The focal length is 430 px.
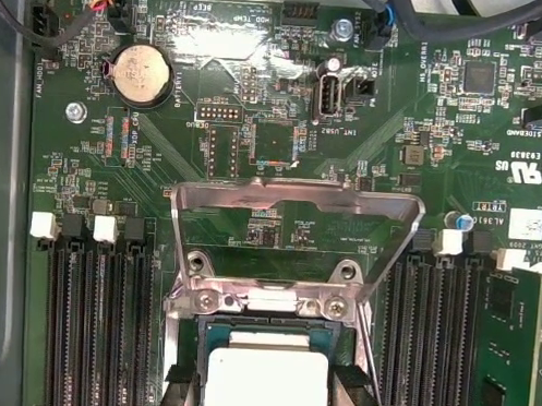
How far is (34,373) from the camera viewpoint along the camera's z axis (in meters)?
0.154

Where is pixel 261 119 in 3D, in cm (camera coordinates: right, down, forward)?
(-0.4, -3.1, 16.0)

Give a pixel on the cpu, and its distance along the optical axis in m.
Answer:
[263,399], 0.153 m

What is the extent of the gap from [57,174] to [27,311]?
0.052 metres

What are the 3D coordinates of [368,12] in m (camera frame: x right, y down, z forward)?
(0.035, -0.070, 0.163)

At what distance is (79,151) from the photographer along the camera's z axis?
15.5 centimetres

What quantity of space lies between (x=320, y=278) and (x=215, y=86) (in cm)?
8.1

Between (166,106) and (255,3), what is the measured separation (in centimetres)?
5.0

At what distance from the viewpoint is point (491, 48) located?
0.167 metres

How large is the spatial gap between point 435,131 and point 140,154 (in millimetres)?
111

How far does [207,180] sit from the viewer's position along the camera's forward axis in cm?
16.0

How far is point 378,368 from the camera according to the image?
164mm

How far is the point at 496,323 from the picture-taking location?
15.3 centimetres

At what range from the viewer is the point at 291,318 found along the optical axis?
0.159 meters

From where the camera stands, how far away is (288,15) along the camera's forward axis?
157mm
